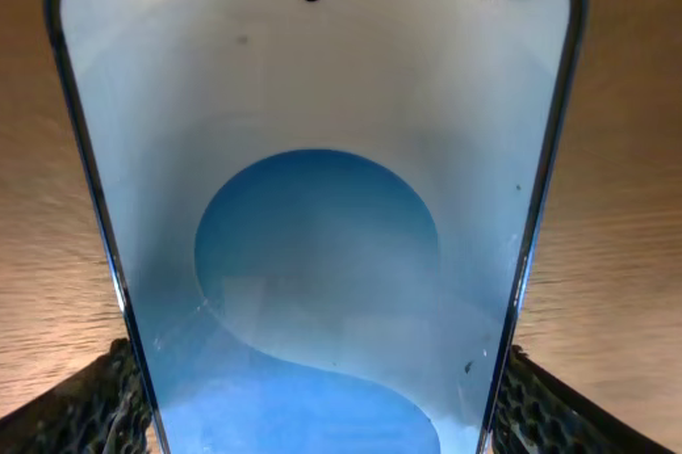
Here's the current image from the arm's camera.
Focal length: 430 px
[request] Robot, is the phone seen at (x=317, y=118) under 1 in from your finger tips? (yes/no)
[reply] no
